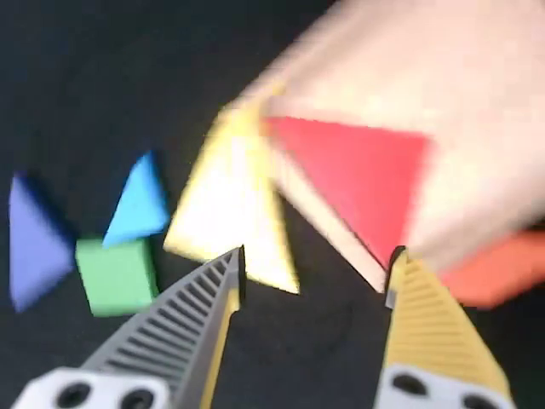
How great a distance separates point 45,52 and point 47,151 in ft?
0.144

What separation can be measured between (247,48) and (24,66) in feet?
0.327

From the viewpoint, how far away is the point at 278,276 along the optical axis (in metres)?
0.187

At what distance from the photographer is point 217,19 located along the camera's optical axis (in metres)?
0.159

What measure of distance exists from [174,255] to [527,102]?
0.552 ft

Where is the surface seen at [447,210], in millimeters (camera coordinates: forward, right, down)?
(170, 80, 4)

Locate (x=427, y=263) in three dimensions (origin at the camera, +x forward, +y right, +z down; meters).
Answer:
(0.177, 0.075, 0.029)

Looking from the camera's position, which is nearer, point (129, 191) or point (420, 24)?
point (420, 24)

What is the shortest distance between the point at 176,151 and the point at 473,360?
0.456 ft

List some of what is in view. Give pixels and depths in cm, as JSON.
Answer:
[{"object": "dark blue triangle", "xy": [34, 243], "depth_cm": 19.1}, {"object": "light blue triangle", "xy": [140, 200], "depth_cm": 17.8}, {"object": "green square", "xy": [115, 274], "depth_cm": 18.9}, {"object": "yellow triangle", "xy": [231, 214], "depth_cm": 18.0}]

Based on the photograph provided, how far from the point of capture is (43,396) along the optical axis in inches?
2.62

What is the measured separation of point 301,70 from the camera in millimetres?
157

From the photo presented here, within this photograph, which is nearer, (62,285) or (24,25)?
(24,25)

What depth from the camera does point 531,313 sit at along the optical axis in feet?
0.609

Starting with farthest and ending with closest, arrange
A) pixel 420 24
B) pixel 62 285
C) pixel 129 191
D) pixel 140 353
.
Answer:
1. pixel 62 285
2. pixel 129 191
3. pixel 420 24
4. pixel 140 353

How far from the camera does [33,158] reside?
0.604 feet

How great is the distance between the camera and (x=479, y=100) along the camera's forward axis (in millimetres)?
158

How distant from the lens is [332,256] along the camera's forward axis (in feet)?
0.606
